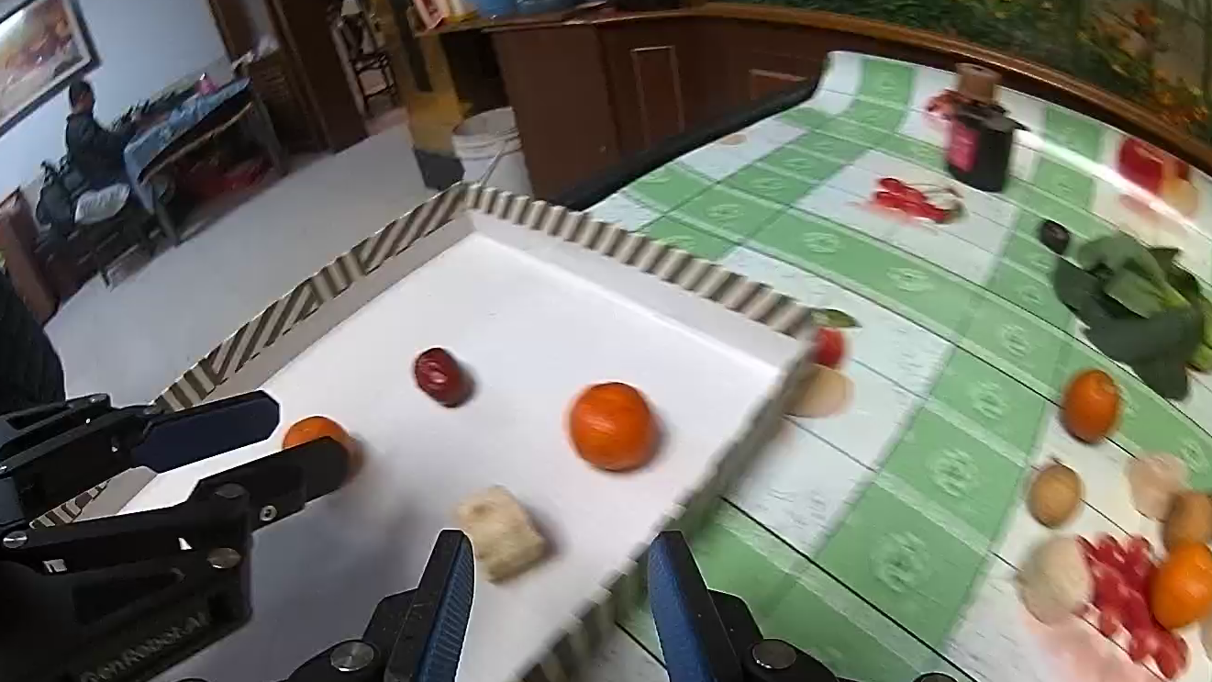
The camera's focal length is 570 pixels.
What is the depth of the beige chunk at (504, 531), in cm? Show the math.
True span ≈ 3.0 cm
Edge pixels: (485, 490), (524, 572)
Span in pixels = √((524 − 485)² + (572 − 490)²) = 91 px
Distance from the camera = focal length × true span ÷ span in pixels = 570 × 3.0 ÷ 91 = 18.8 cm
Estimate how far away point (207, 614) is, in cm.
9.7
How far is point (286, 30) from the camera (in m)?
2.69
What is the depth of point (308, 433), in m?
0.22
